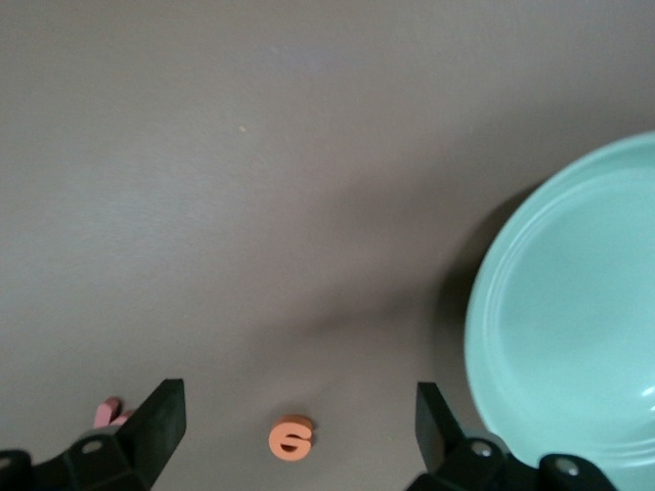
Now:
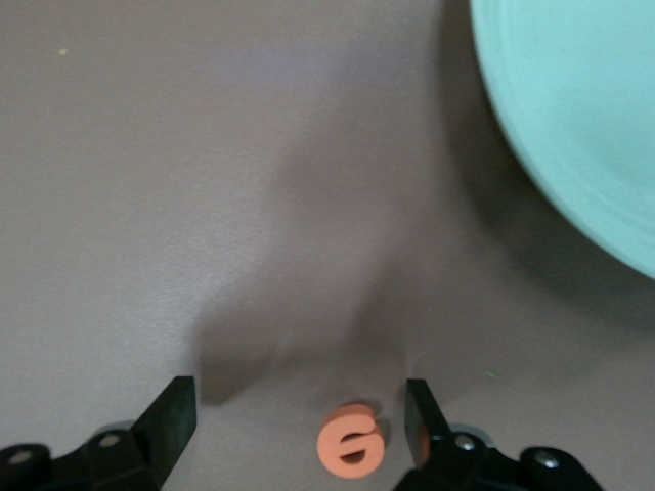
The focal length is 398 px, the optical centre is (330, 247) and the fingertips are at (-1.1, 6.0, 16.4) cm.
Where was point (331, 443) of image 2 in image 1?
[279, 436]
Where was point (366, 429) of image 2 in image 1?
[304, 435]
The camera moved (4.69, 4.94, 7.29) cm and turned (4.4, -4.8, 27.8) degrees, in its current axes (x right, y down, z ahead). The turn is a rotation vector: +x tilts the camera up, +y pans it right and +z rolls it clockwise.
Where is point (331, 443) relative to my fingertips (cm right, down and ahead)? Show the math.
Same point in image 1: (279, 436)
Lens distortion: small
With the camera's turn undone = (279, 436) rotated by (-4.4, 4.8, -27.8) degrees = (415, 468)
Parallax in x = 415 − 331 = 84 px
Pixels from centre = 415 − 330 = 85 px
Depth = (focal length × move right − pixels from centre × move ahead) / parallax = (398 × 4.69 − 85 × 7.29) / 84 = (1866.62 − 619.65) / 84 = 1246.97 / 84 = 14.8 cm
Right of the camera = (x − centre x) × depth / focal length = (331 − 330) × 14.8 / 398 = 0.0 cm
Down from the camera = (y − centre y) × depth / focal length = (443 − 247) × 14.8 / 398 = 7.3 cm
Offset = (right, down, depth) − fingertips = (0.0, 7.3, 14.8) − (-1.1, 6.0, 16.4) = (1.1, 1.3, -1.6) cm
Would closing now pinch that exact spot? maybe
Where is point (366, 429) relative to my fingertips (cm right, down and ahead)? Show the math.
Same point in image 1: (304, 435)
Lens distortion: small
With the camera's turn undone = (304, 435) rotated by (-4.4, 4.8, -27.8) degrees = (438, 456)
Parallax in x = 438 − 366 = 72 px
Pixels from centre = 438 − 330 = 108 px
Depth = (focal length × move right − pixels from centre × move ahead) / parallax = (398 × 4.69 − 108 × 7.29) / 72 = (1866.62 − 787.32) / 72 = 1079.3 / 72 = 15.0 cm
Right of the camera = (x − centre x) × depth / focal length = (366 − 330) × 15.0 / 398 = 1.4 cm
Down from the camera = (y − centre y) × depth / focal length = (429 − 247) × 15.0 / 398 = 6.9 cm
Offset = (right, down, depth) − fingertips = (1.4, 6.9, 15.0) − (-1.1, 6.0, 16.4) = (2.5, 0.9, -1.4) cm
Would closing now pinch that exact spot? maybe
